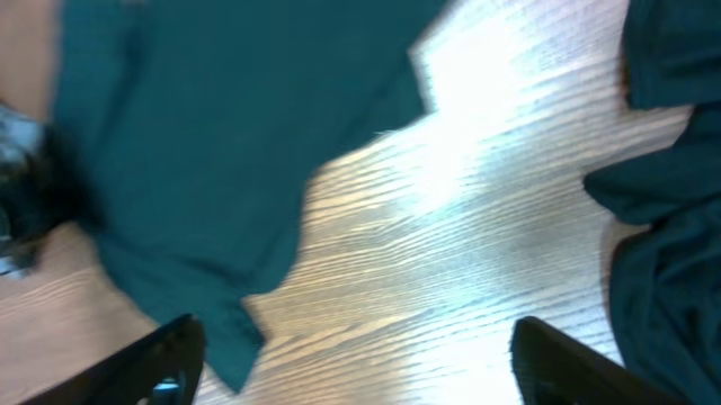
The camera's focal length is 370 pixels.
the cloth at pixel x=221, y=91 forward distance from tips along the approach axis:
32.9 cm
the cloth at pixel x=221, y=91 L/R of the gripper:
Left
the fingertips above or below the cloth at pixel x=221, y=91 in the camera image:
Below
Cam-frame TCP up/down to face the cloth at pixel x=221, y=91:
Up
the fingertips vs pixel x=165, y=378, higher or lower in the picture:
Higher
